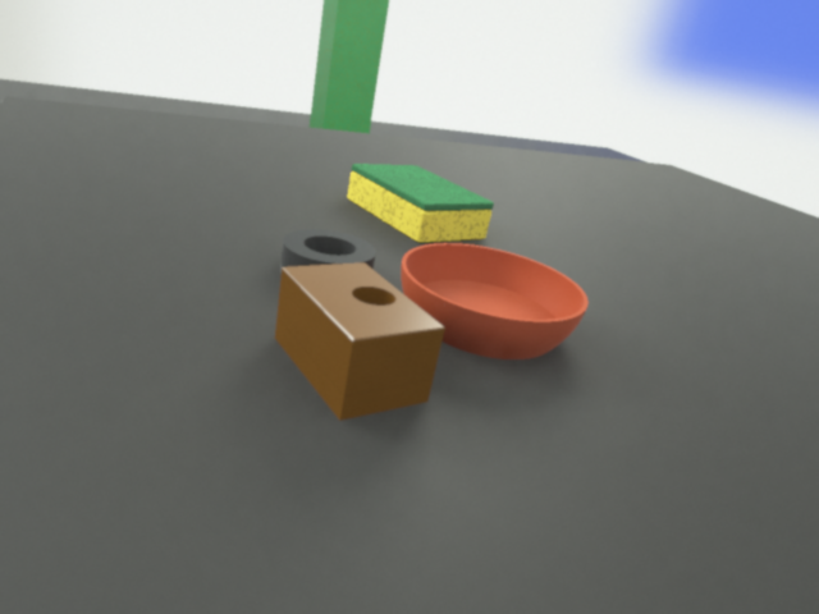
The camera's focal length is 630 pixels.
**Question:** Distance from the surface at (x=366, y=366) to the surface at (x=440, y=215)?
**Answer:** 244mm

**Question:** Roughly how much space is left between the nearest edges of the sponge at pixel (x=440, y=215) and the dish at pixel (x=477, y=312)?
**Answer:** 73mm

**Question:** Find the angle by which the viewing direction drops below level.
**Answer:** 24 deg

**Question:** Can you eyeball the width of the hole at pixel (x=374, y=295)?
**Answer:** 20mm

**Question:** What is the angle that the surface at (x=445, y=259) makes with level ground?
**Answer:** 76 deg

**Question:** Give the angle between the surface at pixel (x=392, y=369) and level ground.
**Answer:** 90 deg

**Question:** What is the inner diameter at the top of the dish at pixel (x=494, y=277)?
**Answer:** 101mm

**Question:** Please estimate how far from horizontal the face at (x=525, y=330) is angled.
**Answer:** 81 deg

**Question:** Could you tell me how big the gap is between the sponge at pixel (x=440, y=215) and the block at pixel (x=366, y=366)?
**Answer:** 158mm

